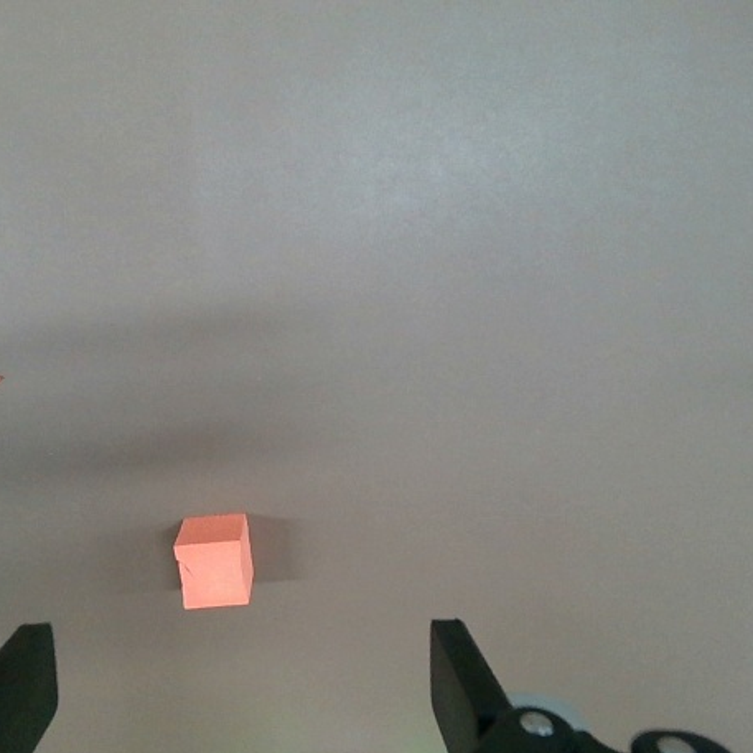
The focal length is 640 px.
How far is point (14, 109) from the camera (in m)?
0.527
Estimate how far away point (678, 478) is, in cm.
58.6
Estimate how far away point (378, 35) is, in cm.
50.2
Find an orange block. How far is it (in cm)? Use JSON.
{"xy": [213, 552], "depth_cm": 55.9}
